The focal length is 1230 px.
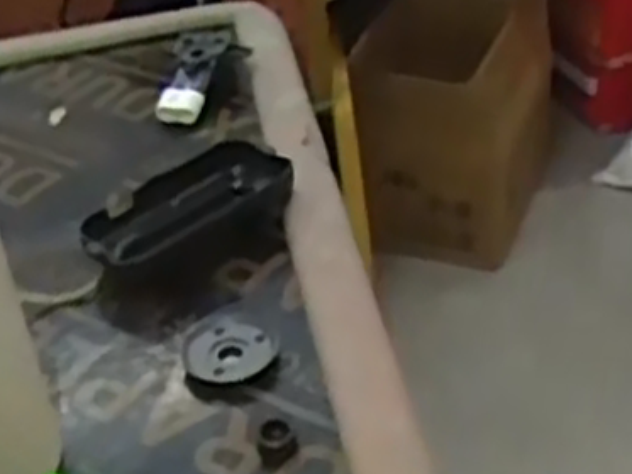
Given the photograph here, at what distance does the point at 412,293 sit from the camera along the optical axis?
184.3 centimetres

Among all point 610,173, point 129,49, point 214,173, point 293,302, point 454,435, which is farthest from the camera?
point 610,173

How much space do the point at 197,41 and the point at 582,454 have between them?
1162 millimetres

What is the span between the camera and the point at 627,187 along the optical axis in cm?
207.4

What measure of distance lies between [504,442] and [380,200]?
0.394 m

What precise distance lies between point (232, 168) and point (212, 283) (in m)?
0.079

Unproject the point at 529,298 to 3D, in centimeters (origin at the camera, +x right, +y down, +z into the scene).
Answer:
(31.6, 9.1, 185.0)

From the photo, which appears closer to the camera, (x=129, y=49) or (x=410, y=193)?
(x=129, y=49)

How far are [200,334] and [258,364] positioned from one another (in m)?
0.030

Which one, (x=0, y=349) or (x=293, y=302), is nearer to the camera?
(x=0, y=349)

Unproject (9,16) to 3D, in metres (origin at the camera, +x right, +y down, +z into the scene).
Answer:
(-0.311, -0.224, 1.229)

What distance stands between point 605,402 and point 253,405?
4.350ft

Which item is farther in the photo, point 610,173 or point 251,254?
point 610,173

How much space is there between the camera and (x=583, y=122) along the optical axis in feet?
7.496

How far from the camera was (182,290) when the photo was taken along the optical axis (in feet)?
1.915

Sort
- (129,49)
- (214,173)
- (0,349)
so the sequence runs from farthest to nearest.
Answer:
(129,49), (214,173), (0,349)

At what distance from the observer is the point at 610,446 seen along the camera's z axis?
1736 mm

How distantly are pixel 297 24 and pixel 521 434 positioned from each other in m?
0.701

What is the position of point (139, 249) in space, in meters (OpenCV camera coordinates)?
(-0.086, 0.006, 0.594)

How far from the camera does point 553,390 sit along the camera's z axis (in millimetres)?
1771

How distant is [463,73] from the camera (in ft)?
5.645

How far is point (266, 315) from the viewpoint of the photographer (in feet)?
1.841

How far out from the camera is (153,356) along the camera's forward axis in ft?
1.816
